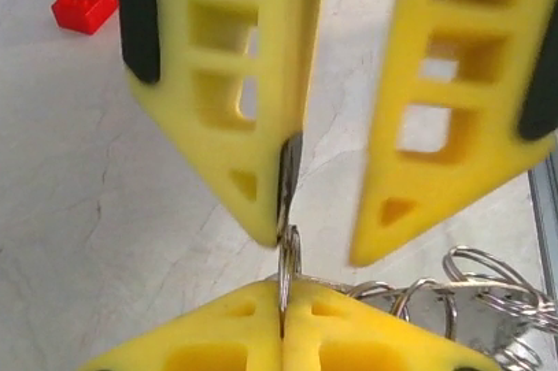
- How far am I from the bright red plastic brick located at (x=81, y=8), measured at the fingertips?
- 34.3 centimetres
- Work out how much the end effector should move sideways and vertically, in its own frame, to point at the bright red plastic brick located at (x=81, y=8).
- left 14.2 centimetres, down 3.2 centimetres
